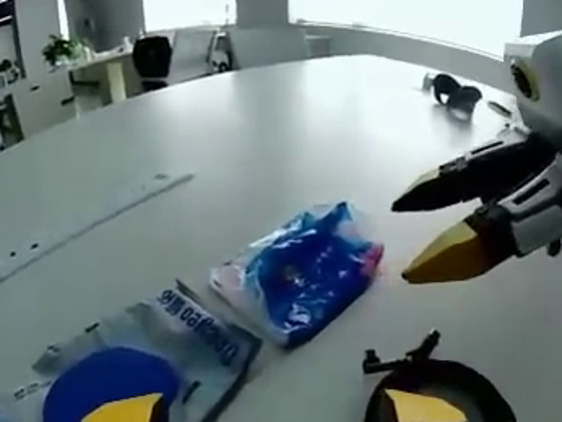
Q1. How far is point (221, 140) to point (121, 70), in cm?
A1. 347.9 cm

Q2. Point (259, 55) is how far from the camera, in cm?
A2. 144.2 cm

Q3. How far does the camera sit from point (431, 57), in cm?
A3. 195.1 cm

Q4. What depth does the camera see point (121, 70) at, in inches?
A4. 129.1 in

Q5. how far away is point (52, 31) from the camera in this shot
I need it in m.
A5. 3.859 m

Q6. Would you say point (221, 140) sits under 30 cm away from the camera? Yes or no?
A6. No

